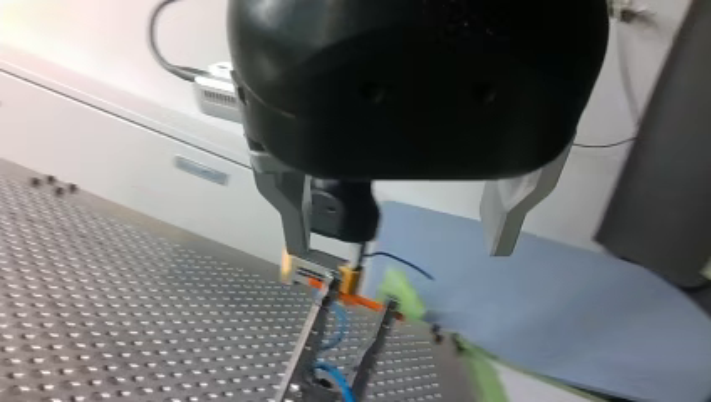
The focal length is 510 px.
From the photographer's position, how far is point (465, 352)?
63.9 centimetres

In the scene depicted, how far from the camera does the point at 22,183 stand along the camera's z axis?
1.992 feet

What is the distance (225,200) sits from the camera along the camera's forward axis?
45.02 inches

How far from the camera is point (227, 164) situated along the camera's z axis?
112.3 cm

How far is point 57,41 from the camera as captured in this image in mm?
1280

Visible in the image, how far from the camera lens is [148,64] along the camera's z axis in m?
1.293

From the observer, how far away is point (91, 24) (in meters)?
1.272

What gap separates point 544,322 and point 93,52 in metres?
1.223

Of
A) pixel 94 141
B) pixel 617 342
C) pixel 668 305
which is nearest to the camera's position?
pixel 617 342

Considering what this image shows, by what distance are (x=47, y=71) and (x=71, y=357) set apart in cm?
105.6

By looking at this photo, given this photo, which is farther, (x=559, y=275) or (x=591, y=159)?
(x=591, y=159)

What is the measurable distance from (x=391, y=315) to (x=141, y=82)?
1.303 metres

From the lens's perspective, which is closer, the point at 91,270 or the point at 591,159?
the point at 91,270

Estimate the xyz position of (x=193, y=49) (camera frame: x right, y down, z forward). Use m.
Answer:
(-0.421, -0.421, 1.285)

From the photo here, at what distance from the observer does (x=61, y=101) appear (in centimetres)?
108.9

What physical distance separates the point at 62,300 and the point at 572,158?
120.8 cm

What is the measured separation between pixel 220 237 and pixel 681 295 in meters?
0.977

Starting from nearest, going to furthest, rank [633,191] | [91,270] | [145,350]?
[145,350] < [91,270] < [633,191]

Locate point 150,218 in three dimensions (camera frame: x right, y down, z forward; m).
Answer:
(-0.273, 0.002, 0.661)

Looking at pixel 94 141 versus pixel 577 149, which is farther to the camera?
pixel 577 149

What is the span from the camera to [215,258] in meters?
0.616

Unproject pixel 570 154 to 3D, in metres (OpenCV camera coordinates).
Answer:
(0.535, -0.158, 1.305)

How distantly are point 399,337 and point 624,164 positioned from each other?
966 mm
